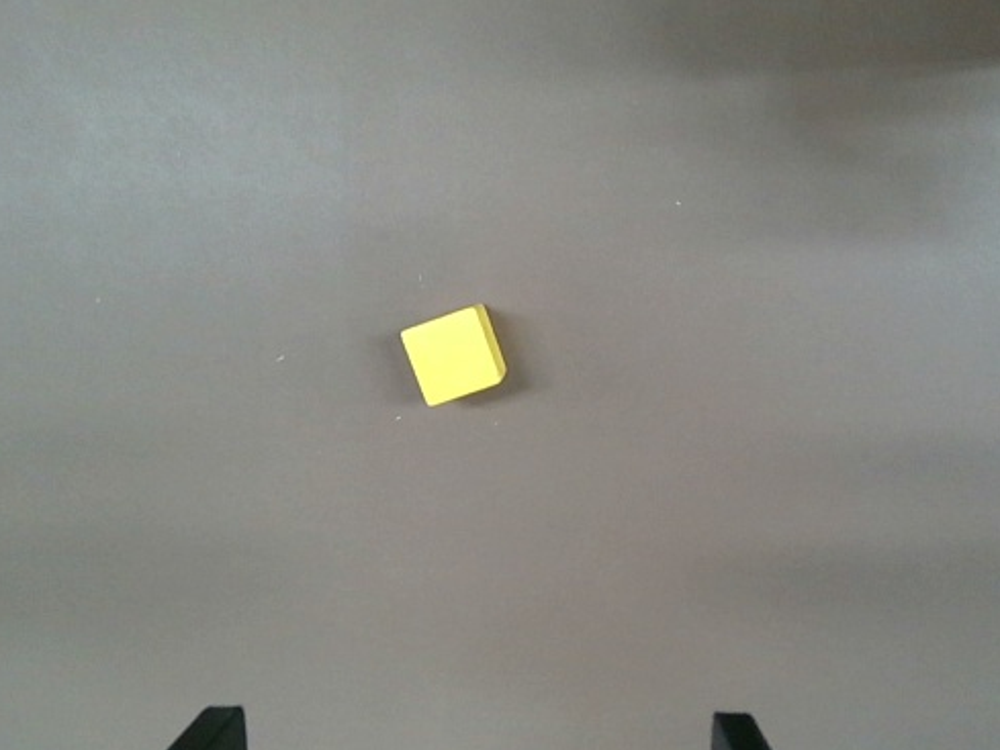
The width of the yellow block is 5 centimeters.
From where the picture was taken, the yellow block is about 48 centimeters away.
